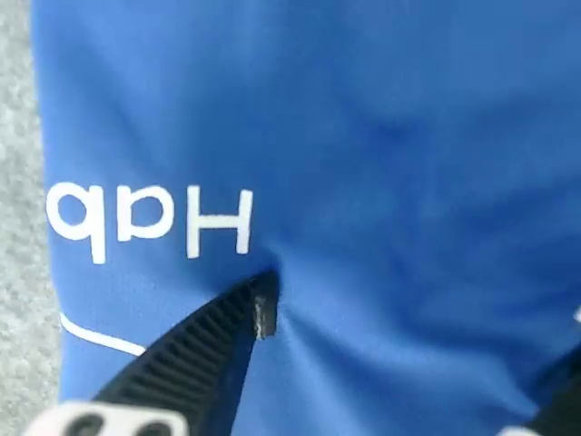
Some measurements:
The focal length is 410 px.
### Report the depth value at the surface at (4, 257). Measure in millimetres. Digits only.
127

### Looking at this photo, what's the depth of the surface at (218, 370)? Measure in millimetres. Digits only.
91

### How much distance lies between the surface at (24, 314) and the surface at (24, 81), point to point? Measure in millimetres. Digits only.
76

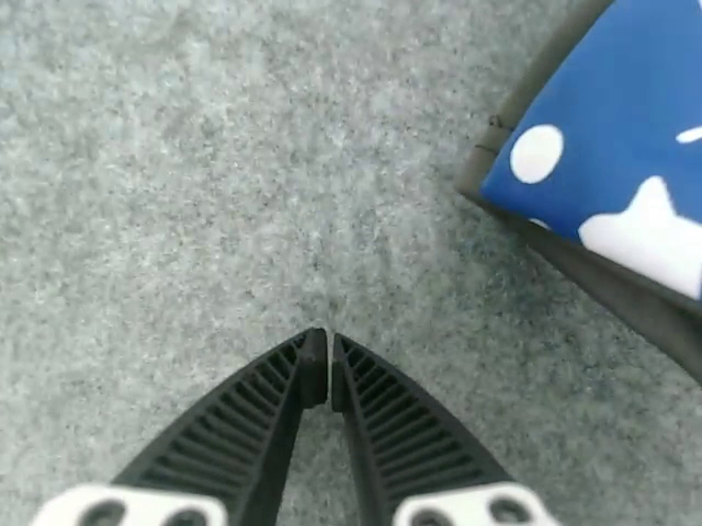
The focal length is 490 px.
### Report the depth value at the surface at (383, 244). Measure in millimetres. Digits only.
142

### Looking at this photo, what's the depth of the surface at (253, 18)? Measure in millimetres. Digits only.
148

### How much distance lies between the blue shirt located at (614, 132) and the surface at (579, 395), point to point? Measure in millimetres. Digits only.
75

